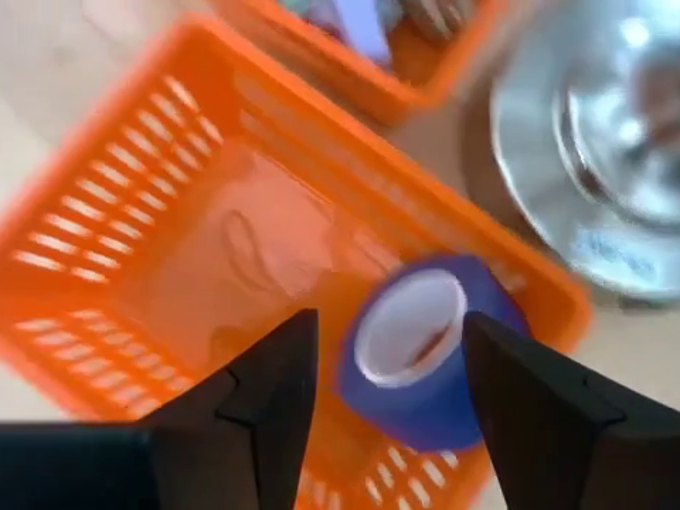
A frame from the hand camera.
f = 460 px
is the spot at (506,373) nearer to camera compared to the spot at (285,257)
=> yep
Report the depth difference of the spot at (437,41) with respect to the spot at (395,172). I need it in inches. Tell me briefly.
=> 1.8 inches behind.
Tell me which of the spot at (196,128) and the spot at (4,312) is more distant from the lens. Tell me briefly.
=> The spot at (196,128), by depth.
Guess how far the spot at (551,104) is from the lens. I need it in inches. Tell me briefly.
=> Its depth is about 6.3 inches.
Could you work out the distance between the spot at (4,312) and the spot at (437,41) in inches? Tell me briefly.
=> roughly 7.2 inches
